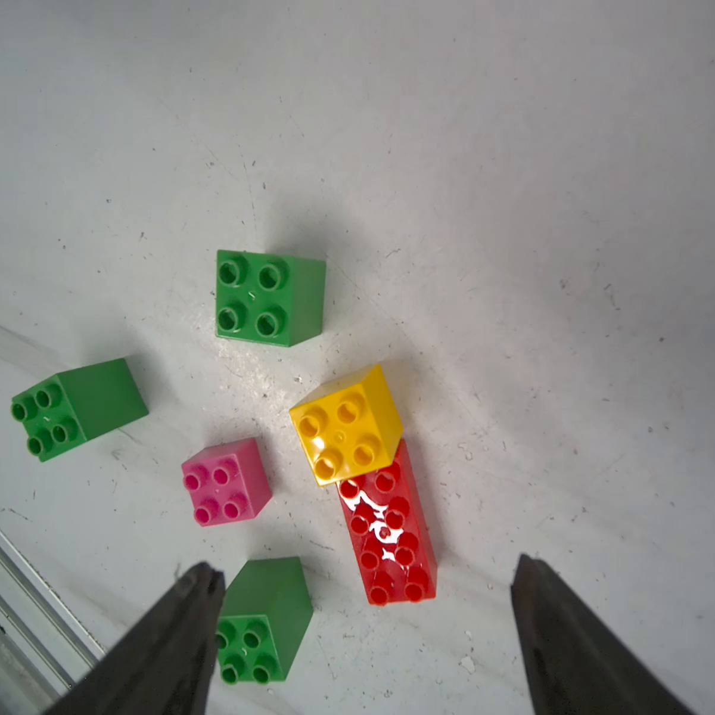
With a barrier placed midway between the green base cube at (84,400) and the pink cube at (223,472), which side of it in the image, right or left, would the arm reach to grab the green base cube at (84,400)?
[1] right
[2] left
[2]
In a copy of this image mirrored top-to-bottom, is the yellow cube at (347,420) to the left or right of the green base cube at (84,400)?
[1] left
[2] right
[2]
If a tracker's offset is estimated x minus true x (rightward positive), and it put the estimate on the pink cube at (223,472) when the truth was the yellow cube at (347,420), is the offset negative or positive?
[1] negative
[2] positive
[1]
